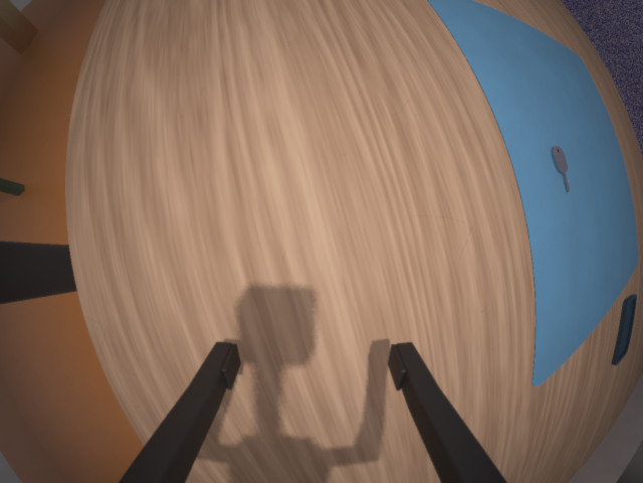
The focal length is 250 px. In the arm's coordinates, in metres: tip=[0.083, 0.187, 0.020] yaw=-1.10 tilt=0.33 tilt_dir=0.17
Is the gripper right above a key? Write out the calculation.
Key: at (560, 163)
Going straight down, the gripper lands at: (310, 341)
Error right in the picture ≈ 0.226 m
Error up in the picture ≈ 0.124 m
Picture right, in the arm's axes = (cos(yaw), sin(yaw)) = (cos(-1.10), sin(-1.10)) = (0.454, -0.891)
Picture up, in the arm's axes = (-sin(yaw), cos(yaw)) = (0.891, 0.454)
Move = error right × picture right + error up × picture up = 0.226 × (0.454, -0.891) + 0.124 × (0.891, 0.454) = (0.213, -0.145) m
Target = tip + move = (0.083, 0.187) + (0.213, -0.145) = (0.296, 0.042) m
Length of the move = √(0.213² + (-0.145)²) = 0.258 m
Lined up (within 0.02 m)? 0.258 ≥ 0.02, so no
